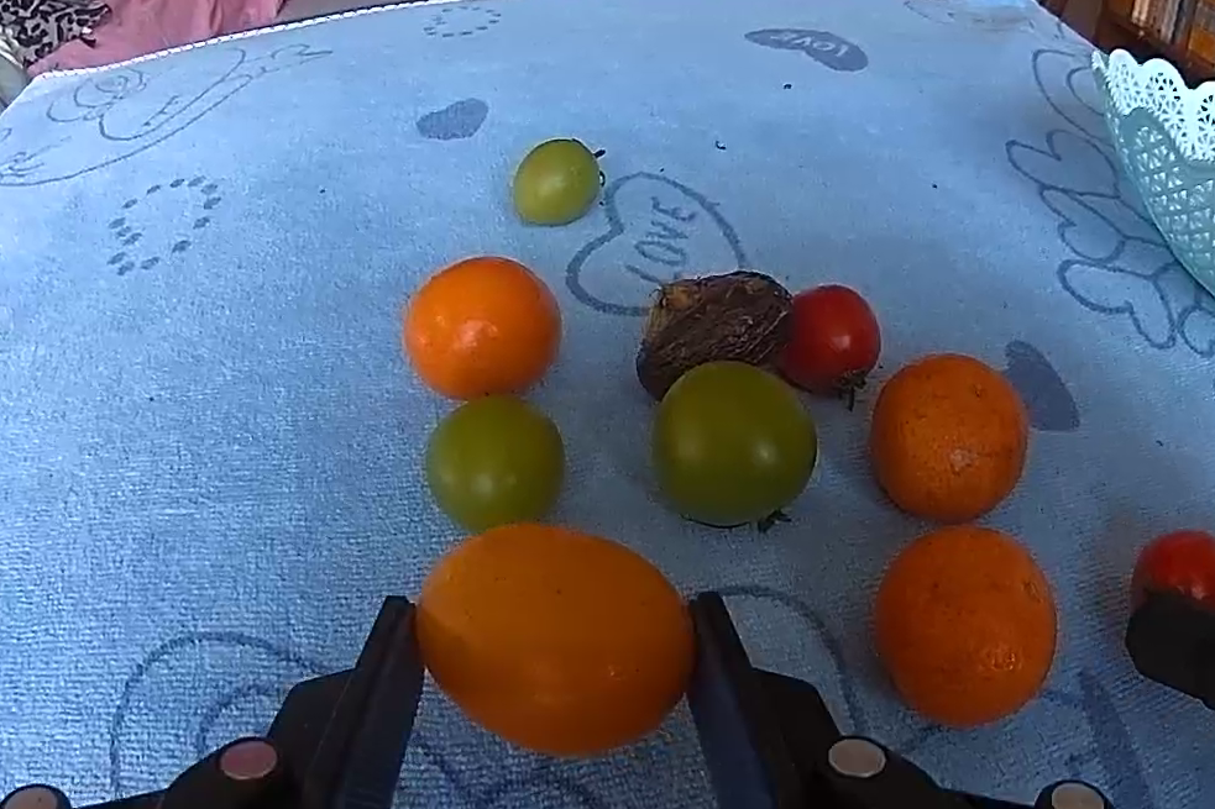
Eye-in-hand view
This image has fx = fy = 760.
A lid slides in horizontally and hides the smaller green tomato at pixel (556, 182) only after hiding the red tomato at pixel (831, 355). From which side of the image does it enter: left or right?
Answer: Right
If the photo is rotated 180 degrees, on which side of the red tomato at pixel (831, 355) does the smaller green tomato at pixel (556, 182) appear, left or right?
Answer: Right
